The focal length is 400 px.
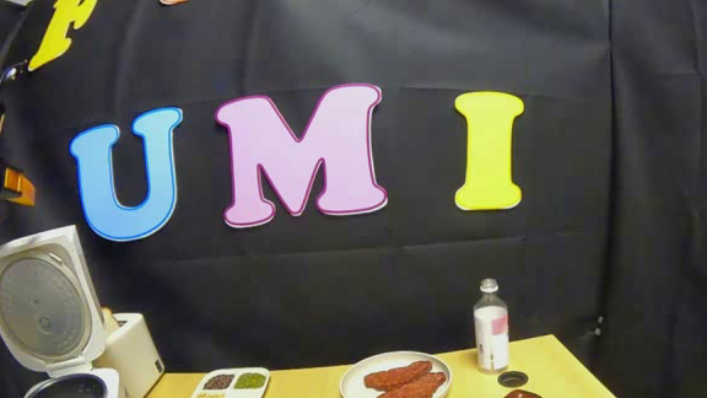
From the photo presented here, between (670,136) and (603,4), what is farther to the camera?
(603,4)

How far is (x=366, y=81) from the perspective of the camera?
857 mm

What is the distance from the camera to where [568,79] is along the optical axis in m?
0.903

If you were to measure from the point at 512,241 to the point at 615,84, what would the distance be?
0.606 meters

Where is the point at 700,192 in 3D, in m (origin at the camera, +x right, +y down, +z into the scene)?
(0.744, -0.049, 0.628)

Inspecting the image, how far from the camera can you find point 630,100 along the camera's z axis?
85.3 cm

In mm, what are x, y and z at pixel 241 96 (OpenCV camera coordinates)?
(-262, -255, 831)

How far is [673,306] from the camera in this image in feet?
2.227

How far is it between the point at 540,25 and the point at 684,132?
19.48 inches

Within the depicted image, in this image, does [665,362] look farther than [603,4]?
No

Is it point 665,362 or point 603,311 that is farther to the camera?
point 603,311

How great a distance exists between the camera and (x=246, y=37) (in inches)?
32.30

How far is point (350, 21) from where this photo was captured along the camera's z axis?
84.3 centimetres

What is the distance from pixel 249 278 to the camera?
0.861 metres

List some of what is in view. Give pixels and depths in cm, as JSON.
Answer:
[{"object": "small divided dish", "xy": [228, 387], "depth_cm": 68.9}, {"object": "bottle", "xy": [494, 326], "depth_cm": 62.9}]

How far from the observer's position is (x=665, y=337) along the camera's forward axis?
687 mm

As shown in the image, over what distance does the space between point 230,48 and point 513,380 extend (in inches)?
38.25

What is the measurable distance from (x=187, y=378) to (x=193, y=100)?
67.9 cm
